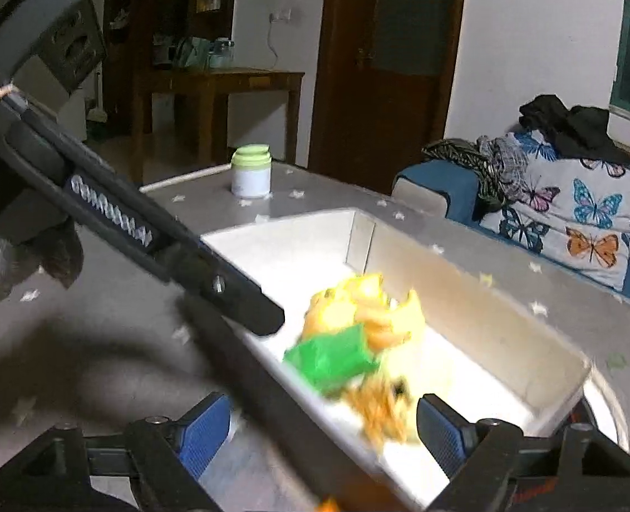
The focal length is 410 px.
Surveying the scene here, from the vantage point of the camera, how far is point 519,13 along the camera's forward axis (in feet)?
5.11

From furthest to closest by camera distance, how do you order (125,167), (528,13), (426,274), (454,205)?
1. (125,167)
2. (528,13)
3. (454,205)
4. (426,274)

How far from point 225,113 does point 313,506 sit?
3.15 m

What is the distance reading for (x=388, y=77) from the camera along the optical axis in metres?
2.34

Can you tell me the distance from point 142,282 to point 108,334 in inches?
3.44

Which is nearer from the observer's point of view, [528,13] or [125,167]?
[528,13]

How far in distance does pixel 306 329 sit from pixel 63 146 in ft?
0.77

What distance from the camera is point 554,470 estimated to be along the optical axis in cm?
7.5

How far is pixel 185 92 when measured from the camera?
207.5cm

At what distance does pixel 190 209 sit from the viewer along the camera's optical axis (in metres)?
0.59

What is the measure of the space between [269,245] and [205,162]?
191.0 centimetres

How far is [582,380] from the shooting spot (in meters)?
0.23

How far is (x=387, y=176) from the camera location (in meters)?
2.55

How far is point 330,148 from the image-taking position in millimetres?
2626

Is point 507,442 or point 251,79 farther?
point 251,79

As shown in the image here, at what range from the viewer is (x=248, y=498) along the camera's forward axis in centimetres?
21.4

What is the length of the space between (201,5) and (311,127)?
1641 millimetres

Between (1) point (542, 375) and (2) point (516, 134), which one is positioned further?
(2) point (516, 134)

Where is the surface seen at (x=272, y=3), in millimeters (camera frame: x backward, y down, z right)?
(-2402, -1712, -285)

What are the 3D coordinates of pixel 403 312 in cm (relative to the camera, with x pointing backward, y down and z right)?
(-31.8, 4.4, 6.9)

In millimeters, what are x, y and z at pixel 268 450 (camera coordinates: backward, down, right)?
(-247, 126, -31)

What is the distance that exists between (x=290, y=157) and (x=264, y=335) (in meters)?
2.68

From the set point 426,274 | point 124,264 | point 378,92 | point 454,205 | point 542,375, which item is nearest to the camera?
point 542,375
